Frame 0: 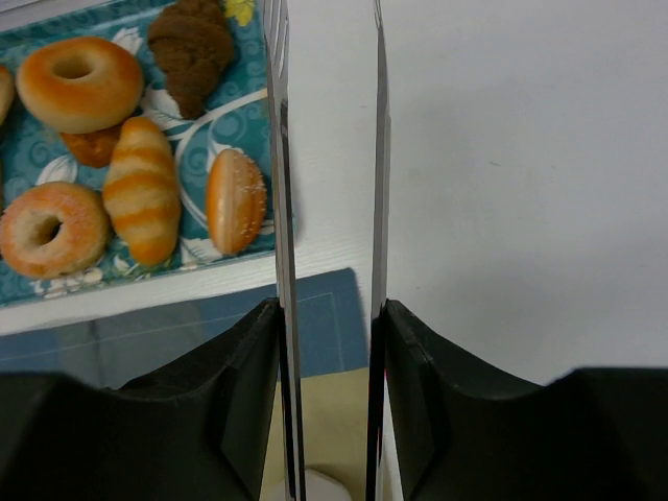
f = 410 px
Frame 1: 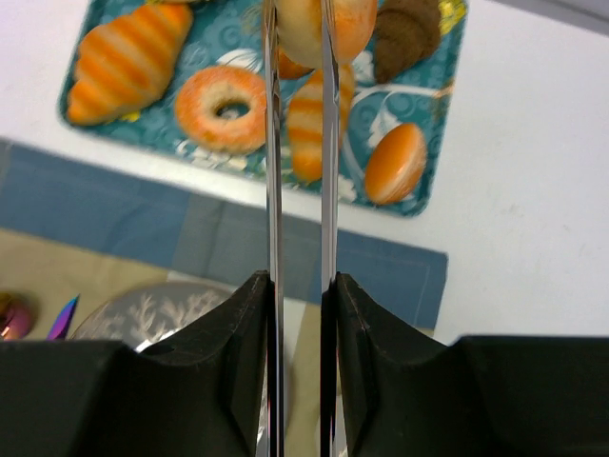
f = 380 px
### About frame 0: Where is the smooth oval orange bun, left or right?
left

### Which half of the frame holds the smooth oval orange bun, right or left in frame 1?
right

